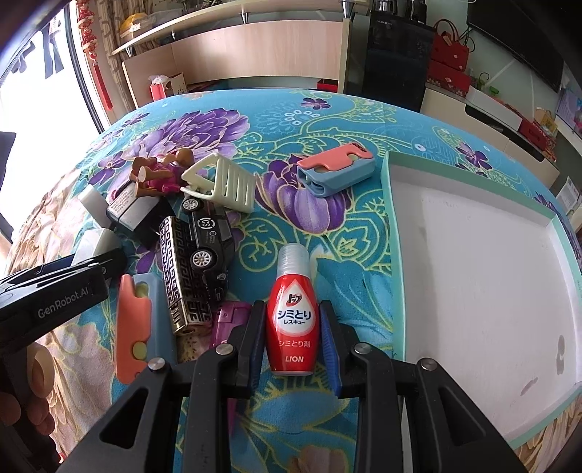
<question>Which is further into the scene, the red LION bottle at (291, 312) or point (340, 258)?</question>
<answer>Probably point (340, 258).</answer>
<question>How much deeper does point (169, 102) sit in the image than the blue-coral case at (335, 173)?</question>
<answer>Point (169, 102) is 6.9 inches farther back.</answer>
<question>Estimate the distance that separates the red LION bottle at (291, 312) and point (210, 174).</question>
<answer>Close to 6.1 inches.</answer>
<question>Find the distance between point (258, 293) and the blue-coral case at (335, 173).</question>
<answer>It's about 4.4 inches.</answer>
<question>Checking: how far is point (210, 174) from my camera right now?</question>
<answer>7.7 inches or so.</answer>
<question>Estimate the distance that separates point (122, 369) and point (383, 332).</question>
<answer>Roughly 5.9 inches.</answer>
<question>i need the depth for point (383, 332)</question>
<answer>About 4.5 inches.</answer>
